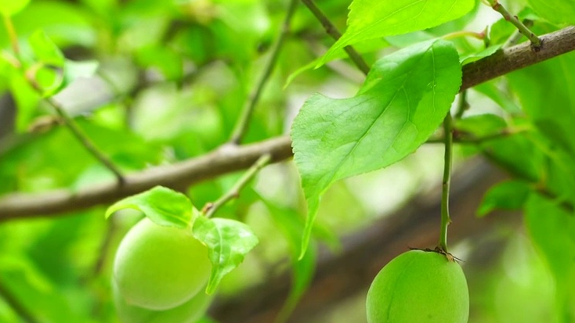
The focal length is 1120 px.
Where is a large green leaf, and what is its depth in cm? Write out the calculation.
Pixel: (374, 119)
Endpoints: (301, 179), (456, 52)
Size in pixels = sqrt((456 - 301)**2 + (179 - 52)**2) = 200 px
Real size ~ 4.1 cm
Distance = focal length * real size / size in pixels = 1120 * 4.1 / 200 = 23.0 cm
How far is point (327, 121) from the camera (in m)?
0.228
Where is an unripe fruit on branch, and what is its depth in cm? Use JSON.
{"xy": [418, 307], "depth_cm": 24.8}
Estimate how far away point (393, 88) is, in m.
0.235
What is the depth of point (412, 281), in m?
0.250
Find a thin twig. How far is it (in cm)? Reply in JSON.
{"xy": [268, 63], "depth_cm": 32.5}
